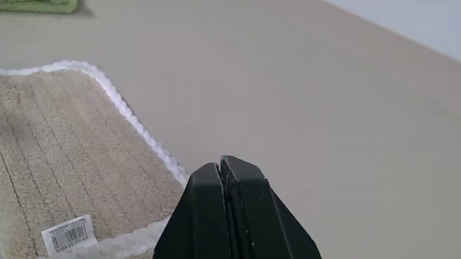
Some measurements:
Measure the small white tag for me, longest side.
About 0.9 in.
